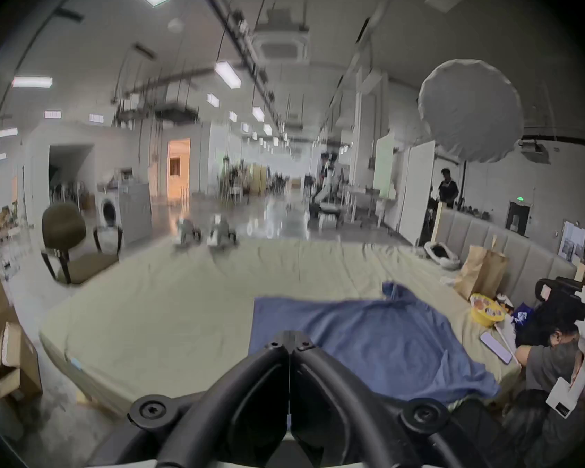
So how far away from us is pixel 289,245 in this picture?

3.8 ft.

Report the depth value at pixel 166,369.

1.0 ft.

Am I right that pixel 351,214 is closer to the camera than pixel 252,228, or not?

No.

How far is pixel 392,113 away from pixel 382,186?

12.3 ft.

